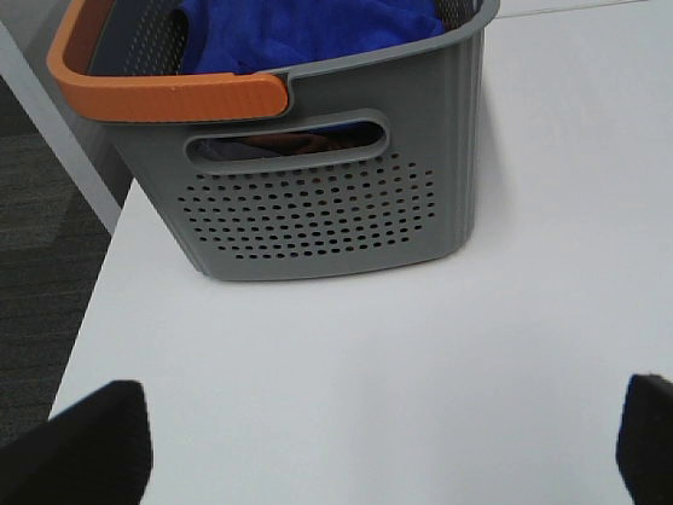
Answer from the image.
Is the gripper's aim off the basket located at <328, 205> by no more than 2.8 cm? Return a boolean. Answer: False
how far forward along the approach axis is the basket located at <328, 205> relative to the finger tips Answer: 11.3 in.
